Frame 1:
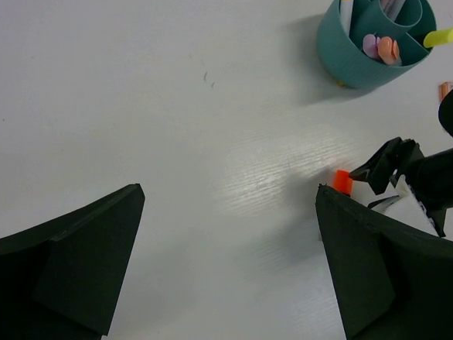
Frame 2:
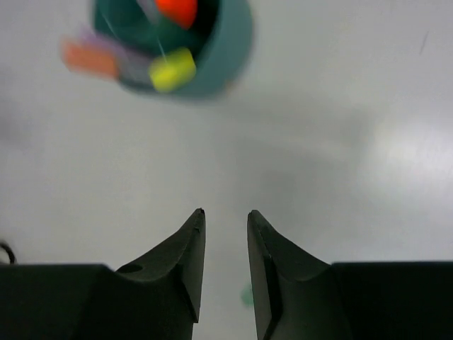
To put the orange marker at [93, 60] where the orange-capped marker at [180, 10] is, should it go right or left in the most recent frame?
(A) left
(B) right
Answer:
(B)
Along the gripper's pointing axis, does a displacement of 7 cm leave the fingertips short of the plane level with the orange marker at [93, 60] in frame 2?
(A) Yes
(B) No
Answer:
(A)
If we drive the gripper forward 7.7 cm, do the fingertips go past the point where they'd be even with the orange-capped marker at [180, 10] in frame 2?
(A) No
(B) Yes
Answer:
(A)
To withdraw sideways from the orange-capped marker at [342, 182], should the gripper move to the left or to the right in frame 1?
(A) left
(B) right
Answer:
(A)
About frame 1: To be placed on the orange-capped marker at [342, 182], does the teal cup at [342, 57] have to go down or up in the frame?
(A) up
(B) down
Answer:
(B)
